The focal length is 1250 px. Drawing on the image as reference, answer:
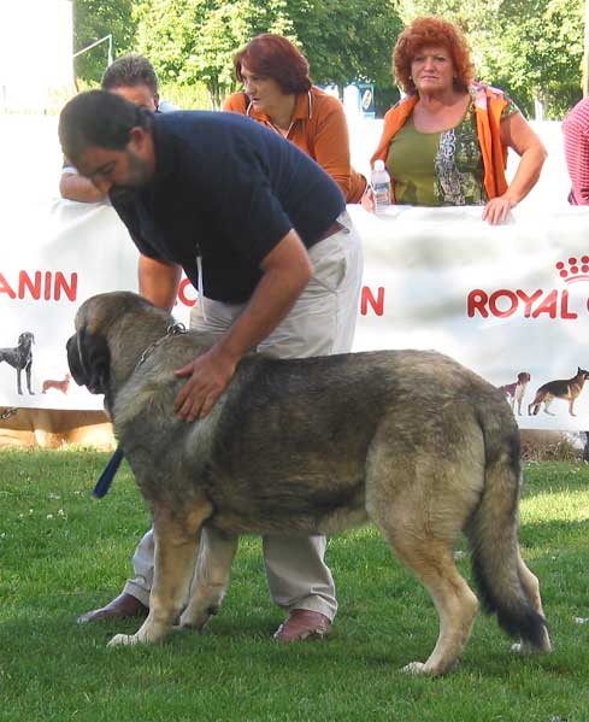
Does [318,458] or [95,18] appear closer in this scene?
[318,458]

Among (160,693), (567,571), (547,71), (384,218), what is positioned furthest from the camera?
(547,71)

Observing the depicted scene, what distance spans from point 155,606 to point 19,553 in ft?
5.43

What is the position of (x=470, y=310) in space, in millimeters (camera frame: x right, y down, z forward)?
(1148, -330, 8132)

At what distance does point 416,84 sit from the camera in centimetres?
720

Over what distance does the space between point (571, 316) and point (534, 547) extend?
7.21 ft

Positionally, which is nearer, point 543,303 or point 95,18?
point 543,303

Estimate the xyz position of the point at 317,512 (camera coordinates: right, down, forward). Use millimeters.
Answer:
(81, 534, 4383)

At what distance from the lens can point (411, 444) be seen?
4.18 metres

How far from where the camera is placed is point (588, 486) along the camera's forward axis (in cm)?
776

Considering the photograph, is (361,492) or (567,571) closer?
(361,492)

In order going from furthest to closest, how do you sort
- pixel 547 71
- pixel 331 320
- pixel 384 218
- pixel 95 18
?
pixel 95 18 > pixel 547 71 > pixel 384 218 > pixel 331 320

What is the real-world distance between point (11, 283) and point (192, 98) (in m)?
35.8

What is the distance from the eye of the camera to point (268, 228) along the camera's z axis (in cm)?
413

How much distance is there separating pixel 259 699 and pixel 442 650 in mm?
674

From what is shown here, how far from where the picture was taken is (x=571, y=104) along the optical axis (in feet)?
160

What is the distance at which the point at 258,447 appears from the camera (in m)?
4.37

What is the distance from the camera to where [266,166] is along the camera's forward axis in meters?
4.28

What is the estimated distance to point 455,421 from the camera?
4.17m

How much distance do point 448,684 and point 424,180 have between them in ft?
12.5

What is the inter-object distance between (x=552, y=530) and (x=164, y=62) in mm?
39655

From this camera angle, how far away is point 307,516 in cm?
439

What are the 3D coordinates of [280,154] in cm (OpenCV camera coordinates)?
(-5, -72, 438)
